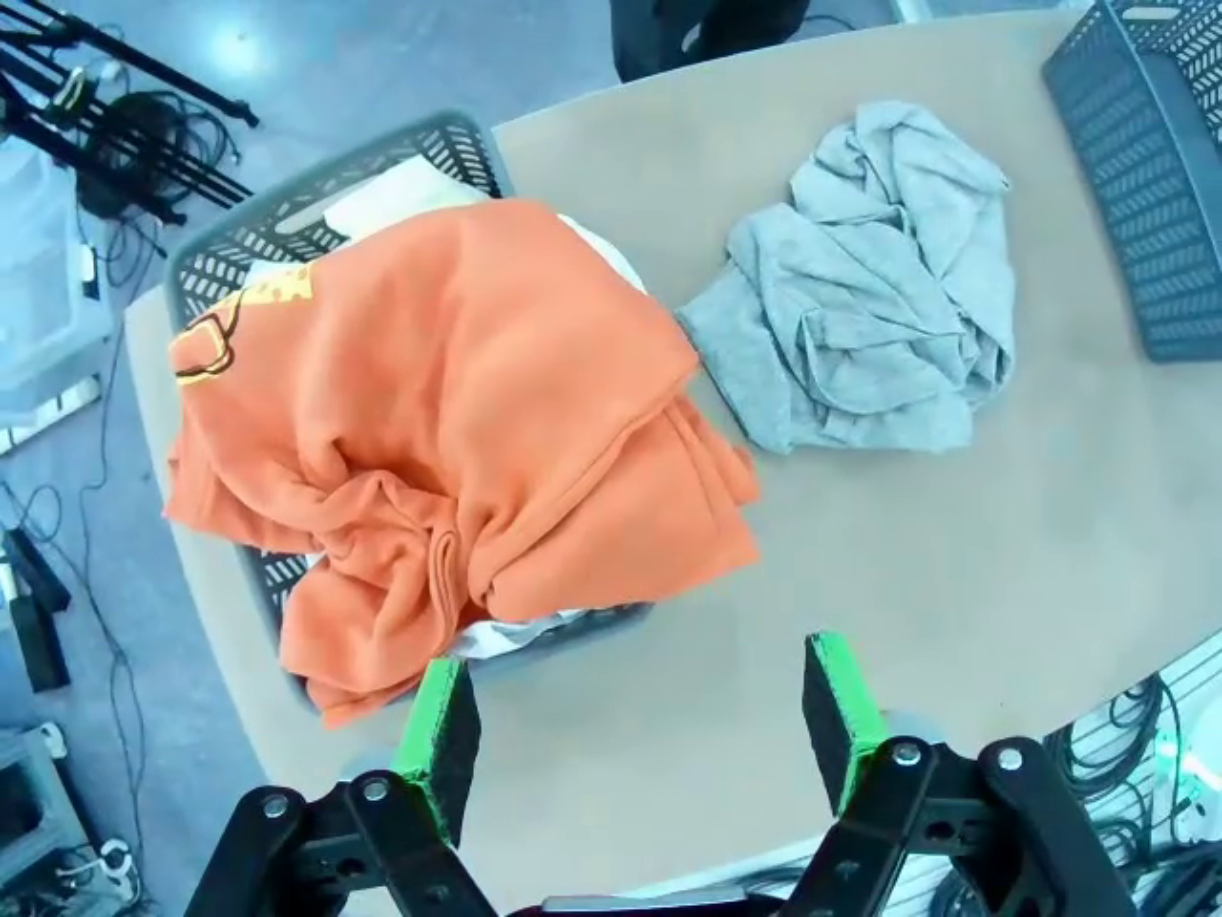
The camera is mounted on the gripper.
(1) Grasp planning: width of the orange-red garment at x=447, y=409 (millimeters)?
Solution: approx. 188mm
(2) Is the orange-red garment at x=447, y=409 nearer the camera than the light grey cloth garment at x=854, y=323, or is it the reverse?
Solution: the orange-red garment
